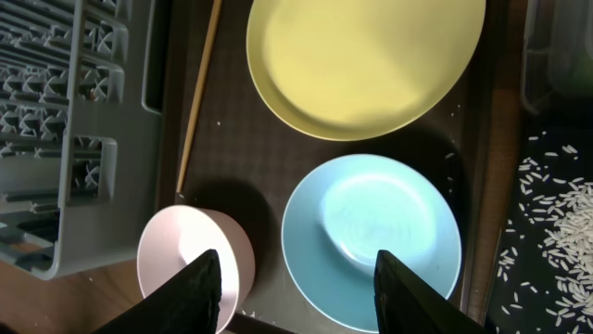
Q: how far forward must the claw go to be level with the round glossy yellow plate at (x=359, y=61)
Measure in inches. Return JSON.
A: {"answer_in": 7.5}
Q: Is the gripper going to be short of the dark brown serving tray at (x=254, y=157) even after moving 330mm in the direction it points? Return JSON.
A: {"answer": false}
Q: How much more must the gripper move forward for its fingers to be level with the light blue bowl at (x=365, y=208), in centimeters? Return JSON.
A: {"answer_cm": 13.6}
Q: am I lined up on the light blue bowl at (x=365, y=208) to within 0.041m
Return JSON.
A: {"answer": false}
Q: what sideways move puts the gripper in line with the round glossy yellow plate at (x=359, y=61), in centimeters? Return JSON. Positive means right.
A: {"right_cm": 5.3}
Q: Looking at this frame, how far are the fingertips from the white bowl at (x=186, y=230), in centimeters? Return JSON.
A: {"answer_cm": 23.9}
